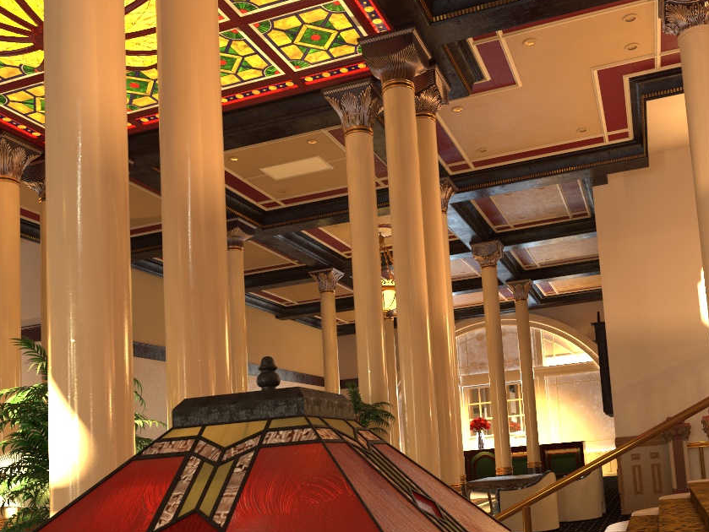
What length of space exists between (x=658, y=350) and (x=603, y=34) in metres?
5.65

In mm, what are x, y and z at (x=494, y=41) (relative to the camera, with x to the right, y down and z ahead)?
(1682, -2698, 9349)

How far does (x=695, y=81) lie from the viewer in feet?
24.7

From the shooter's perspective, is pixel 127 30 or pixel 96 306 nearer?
pixel 96 306

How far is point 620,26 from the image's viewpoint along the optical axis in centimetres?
911

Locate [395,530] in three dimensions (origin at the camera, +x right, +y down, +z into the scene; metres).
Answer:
(0.02, 0.13, 0.35)

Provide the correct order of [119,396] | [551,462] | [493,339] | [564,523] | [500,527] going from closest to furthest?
[500,527], [119,396], [564,523], [493,339], [551,462]

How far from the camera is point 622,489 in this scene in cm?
1189

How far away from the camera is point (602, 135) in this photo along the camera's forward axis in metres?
12.0

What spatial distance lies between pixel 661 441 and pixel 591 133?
17.3 ft

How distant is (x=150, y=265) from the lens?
57.0 feet

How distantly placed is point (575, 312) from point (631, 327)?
11637 millimetres

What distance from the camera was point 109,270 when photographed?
135 inches

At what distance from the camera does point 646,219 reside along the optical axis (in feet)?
42.1

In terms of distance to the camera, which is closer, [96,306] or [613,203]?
[96,306]

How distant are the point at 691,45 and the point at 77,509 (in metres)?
8.39

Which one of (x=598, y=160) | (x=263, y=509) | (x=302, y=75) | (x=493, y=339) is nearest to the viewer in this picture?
(x=263, y=509)

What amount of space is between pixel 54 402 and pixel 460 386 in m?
22.3

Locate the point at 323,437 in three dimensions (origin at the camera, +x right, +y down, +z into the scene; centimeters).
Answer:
(-2, 10, 42)

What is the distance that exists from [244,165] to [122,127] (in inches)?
353

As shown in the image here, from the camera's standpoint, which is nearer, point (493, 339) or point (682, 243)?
point (682, 243)

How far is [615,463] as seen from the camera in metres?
22.1

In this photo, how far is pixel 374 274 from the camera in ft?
29.8
